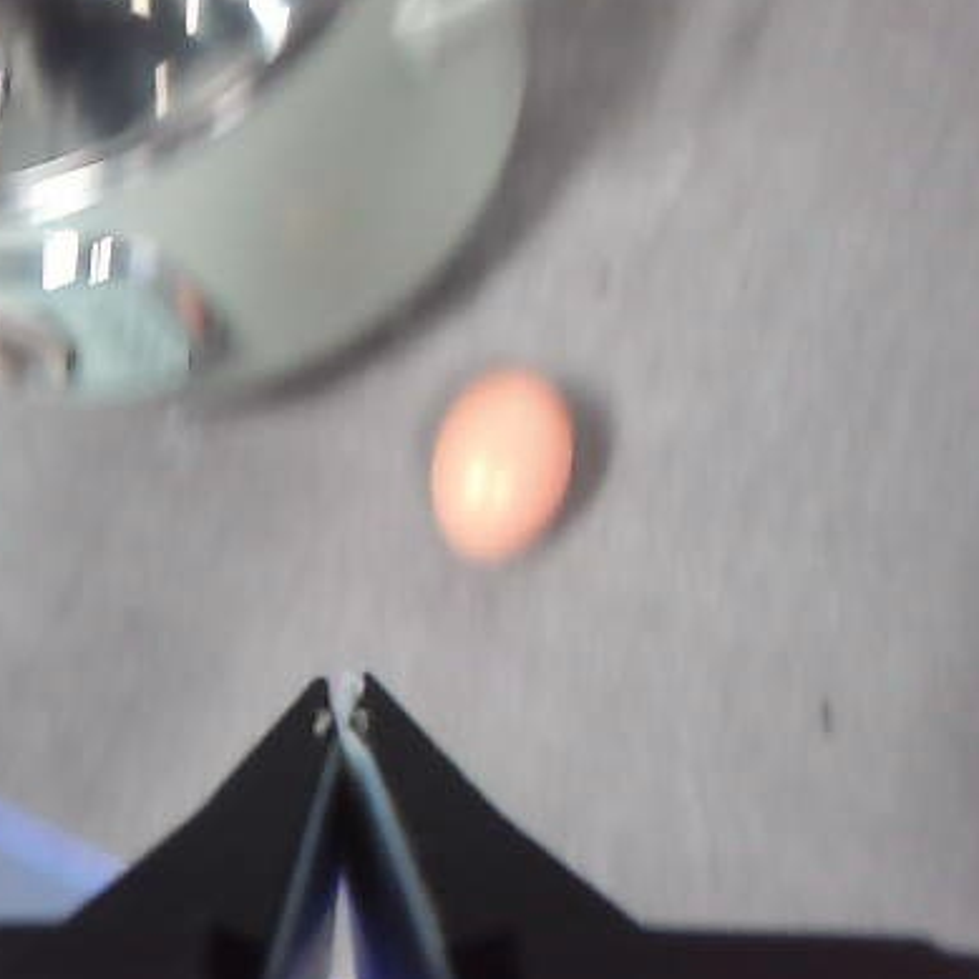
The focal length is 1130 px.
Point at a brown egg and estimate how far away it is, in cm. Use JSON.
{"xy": [507, 441], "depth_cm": 34.7}
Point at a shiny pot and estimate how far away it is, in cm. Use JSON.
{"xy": [154, 137], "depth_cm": 30.4}
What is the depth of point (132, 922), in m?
0.078
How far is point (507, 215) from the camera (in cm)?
42.5
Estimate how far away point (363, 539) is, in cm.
39.2
